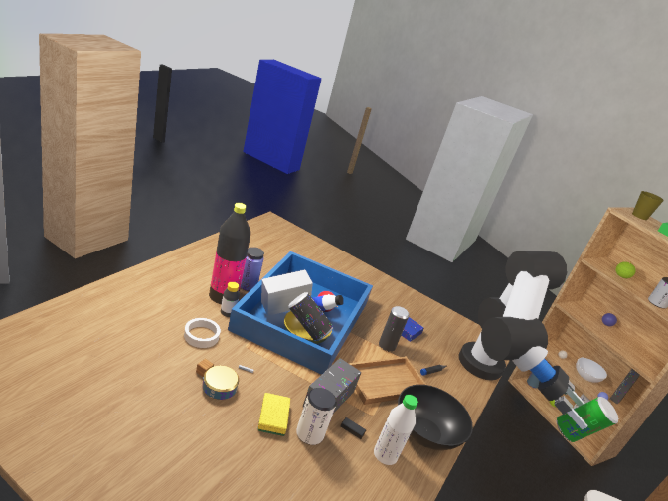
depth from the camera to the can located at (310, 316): 5 feet
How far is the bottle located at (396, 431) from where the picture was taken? 4 feet
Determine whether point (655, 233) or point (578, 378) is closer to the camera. point (655, 233)
